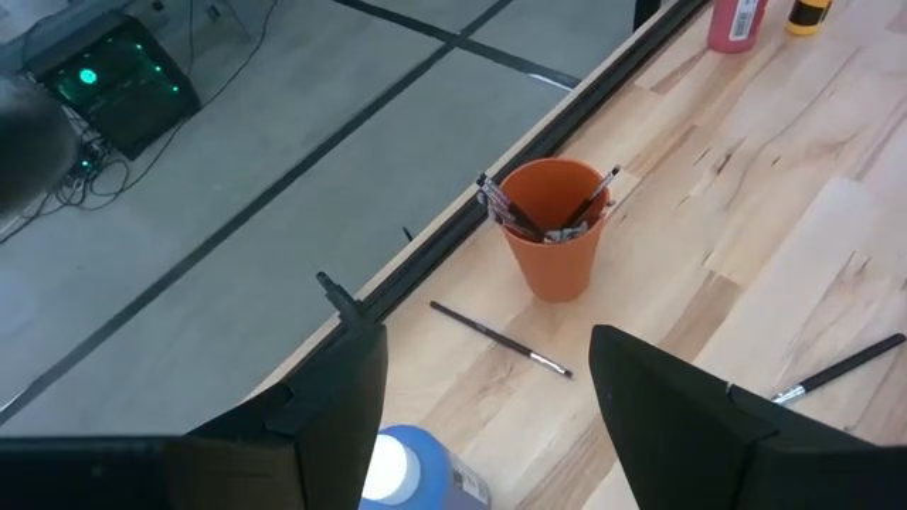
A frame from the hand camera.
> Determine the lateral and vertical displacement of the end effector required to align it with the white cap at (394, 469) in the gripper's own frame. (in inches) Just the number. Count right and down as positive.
(-1.5, 3.9)
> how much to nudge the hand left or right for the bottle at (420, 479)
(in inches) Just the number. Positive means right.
-1.1
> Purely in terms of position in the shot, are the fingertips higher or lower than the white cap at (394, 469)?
Higher.
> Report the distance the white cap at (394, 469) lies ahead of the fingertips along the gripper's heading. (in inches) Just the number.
2.3
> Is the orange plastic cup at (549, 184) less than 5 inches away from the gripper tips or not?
No.
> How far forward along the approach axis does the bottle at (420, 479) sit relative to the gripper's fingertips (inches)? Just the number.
2.8
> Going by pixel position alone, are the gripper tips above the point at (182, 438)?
Yes.
